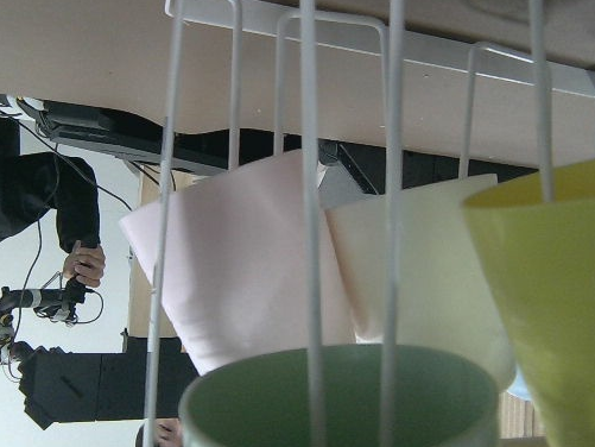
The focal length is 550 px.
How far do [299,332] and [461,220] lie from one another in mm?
73

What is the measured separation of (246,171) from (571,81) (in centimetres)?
20.1

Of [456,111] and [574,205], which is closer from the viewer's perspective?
[574,205]

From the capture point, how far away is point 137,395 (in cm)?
103.5

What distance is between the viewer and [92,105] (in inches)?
17.51

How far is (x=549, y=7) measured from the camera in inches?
8.69

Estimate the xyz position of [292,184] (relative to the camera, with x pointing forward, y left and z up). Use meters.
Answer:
(0.181, 0.002, 0.013)

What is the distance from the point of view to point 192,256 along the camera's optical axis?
18.0 centimetres

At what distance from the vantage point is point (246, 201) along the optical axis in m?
0.18

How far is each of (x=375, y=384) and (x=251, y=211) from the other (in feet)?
0.22

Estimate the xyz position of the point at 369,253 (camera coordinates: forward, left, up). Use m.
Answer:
(0.203, -0.027, -0.011)

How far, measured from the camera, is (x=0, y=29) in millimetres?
286

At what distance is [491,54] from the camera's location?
0.871ft

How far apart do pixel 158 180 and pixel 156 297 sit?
90.8 centimetres

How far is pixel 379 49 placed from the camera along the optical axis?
0.26 m

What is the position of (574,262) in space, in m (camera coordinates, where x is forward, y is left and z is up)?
(0.135, -0.068, -0.009)

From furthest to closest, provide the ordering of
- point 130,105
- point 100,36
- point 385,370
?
point 130,105 → point 100,36 → point 385,370

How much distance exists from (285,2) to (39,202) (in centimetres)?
125.1

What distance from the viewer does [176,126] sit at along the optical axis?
1.541 ft

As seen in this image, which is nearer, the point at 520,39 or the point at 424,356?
the point at 424,356

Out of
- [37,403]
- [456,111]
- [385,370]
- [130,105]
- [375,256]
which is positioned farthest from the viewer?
[37,403]

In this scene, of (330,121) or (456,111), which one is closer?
(456,111)

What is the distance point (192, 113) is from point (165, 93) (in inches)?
1.72
